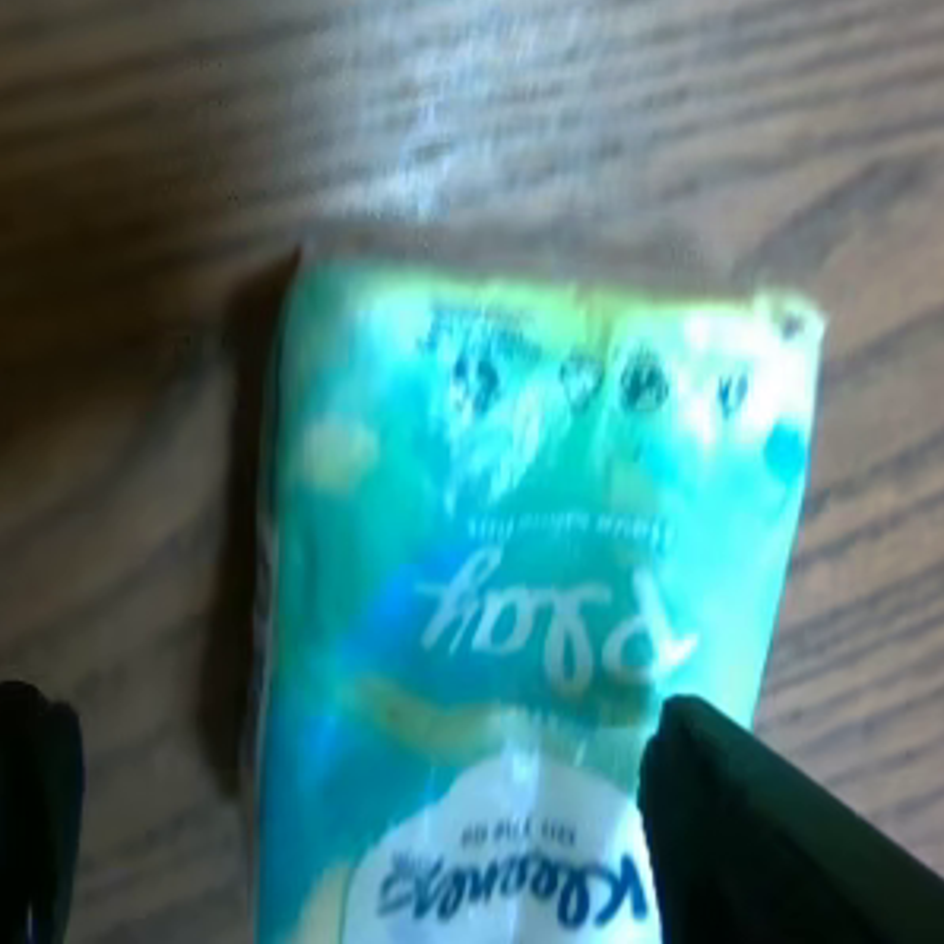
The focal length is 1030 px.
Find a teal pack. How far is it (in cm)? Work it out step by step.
Location: (533, 467)
Edges: (264, 597), (769, 639)
Size in the image = √((769 - 264)² + (639 - 597)²) = 507 px
Actual size ≈ 5.1 cm
Depth = focal length × actual size / size in the image = 1030 × 5.1 / 507 = 10.4 cm
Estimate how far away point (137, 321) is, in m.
0.117
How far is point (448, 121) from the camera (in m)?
0.116
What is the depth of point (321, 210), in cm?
11.7
